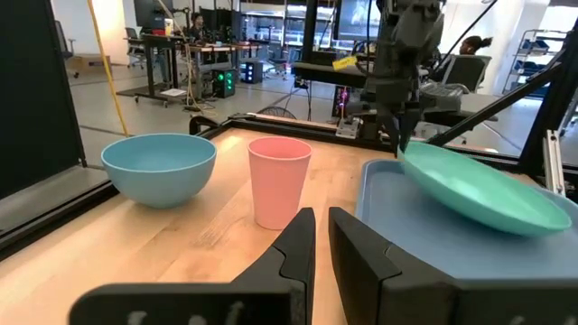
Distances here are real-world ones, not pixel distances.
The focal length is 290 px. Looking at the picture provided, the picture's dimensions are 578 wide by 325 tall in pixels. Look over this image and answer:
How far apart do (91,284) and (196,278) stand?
97 millimetres

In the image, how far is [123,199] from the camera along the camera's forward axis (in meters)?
0.419

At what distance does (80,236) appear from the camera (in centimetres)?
34.1

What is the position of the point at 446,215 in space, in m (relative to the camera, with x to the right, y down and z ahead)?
(0.246, 0.079, 0.461)

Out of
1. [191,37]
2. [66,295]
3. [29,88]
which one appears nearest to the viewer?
[66,295]

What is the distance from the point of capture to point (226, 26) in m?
4.244

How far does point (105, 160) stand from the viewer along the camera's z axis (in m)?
0.368

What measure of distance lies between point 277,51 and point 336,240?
5.014 meters

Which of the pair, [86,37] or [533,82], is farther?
[86,37]

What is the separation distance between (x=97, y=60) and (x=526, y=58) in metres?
6.877

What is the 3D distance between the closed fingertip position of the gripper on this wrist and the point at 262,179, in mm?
246

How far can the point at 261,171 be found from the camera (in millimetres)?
347

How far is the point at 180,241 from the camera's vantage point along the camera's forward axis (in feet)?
1.146

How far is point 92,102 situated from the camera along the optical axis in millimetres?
3742

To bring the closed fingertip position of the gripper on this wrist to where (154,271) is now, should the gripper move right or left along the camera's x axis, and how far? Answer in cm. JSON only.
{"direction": "left", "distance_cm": 15.2}

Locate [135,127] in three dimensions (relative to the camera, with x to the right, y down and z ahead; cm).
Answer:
(-162.9, -39.6, 302.9)

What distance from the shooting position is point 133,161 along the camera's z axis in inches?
16.72

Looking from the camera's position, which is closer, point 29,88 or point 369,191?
point 369,191

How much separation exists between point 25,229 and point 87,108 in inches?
154.12

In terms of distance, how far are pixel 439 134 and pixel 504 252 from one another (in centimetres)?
38.3

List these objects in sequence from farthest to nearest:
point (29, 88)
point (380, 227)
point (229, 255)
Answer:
point (29, 88), point (380, 227), point (229, 255)

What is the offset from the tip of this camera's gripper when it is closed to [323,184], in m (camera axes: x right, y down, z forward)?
(0.048, 0.015, 0.416)

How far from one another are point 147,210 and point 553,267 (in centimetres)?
53.3

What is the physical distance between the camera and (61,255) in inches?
12.20

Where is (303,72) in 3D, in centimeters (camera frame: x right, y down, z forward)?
(5.1, -38.4, 120.6)

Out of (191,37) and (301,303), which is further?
(191,37)

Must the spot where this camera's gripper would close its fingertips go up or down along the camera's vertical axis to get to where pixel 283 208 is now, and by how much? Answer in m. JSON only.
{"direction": "down", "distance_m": 0.035}
